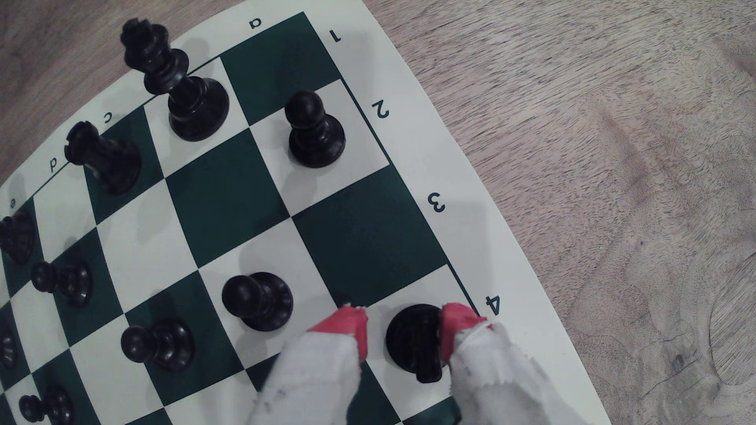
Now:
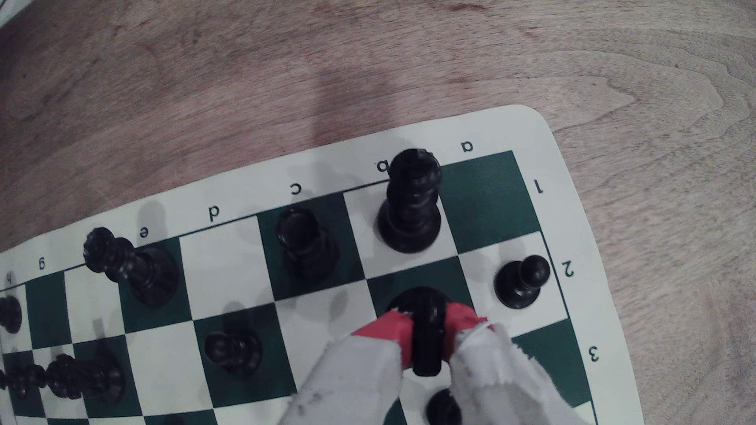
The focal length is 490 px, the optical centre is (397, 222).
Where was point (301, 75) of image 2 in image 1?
[117, 21]
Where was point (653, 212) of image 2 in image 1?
[494, 30]
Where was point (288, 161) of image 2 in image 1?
[105, 95]
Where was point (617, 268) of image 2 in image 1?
[452, 97]
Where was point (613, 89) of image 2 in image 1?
out of view
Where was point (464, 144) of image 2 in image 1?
[253, 22]
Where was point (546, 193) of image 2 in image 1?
[344, 40]
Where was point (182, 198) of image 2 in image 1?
[36, 161]
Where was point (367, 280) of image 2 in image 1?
[170, 178]
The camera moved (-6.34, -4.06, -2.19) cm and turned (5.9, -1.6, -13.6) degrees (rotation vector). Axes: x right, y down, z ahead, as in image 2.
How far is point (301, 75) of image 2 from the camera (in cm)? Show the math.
In image 1: (117, 21)
Lens distortion: too large to triangulate
Depth ≈ 21.7 cm
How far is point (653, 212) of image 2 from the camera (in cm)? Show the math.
In image 1: (494, 30)
Lens distortion: too large to triangulate
Depth ≈ 19.9 cm
